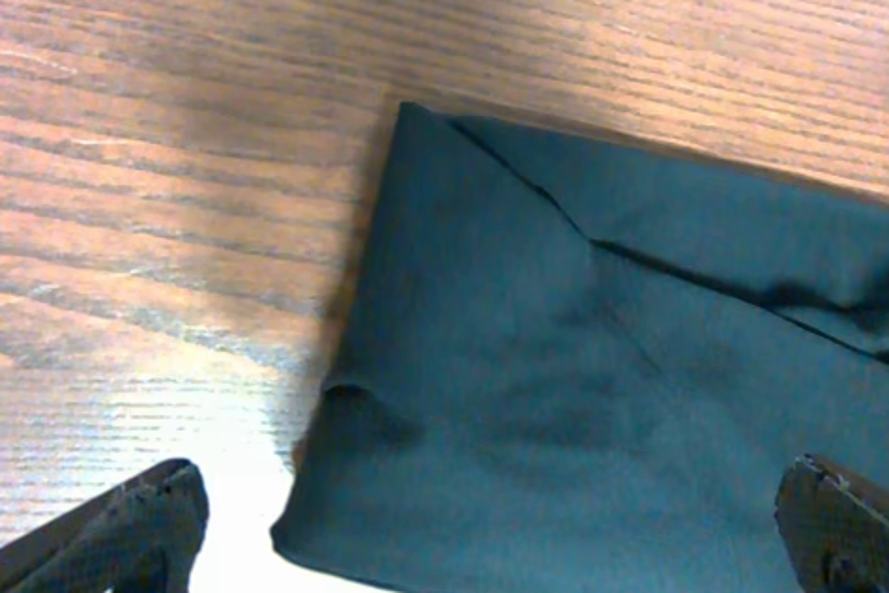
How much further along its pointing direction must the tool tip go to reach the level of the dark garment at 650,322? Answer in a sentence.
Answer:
It's 5.0 inches.
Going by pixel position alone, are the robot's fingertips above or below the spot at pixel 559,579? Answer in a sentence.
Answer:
The robot's fingertips appear above the spot at pixel 559,579 in the photo.
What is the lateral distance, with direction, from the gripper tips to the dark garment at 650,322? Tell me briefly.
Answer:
For the dark garment at 650,322: 2.3 inches to the right.
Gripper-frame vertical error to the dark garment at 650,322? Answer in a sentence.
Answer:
The TCP, moving up or down in the tool frame to center on the dark garment at 650,322, needs to go 1.8 inches down.
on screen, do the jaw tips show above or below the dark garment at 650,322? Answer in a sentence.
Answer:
The jaw tips appear below the dark garment at 650,322 in the picture.
